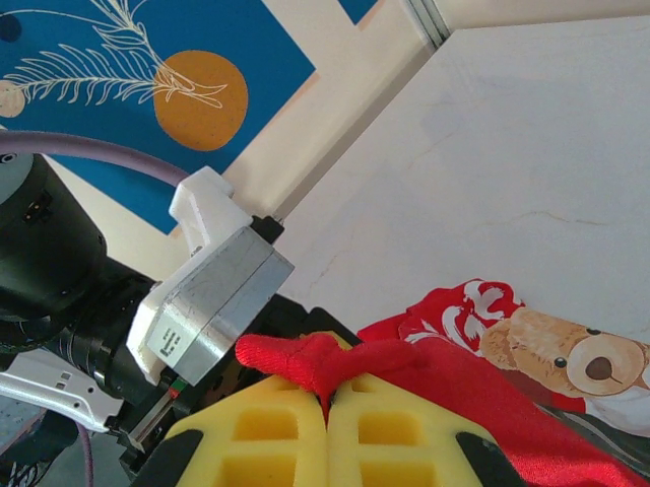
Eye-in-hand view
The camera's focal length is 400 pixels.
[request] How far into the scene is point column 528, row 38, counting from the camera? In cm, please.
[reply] ~60.1 cm.
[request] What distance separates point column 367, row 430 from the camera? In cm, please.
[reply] ~7.1 cm.
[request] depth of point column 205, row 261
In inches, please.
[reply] ~4.9 in.
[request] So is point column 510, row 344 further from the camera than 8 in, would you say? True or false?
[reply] True.
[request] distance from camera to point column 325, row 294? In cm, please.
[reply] ~56.3 cm.
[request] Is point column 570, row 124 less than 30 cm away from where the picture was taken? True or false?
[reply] False.
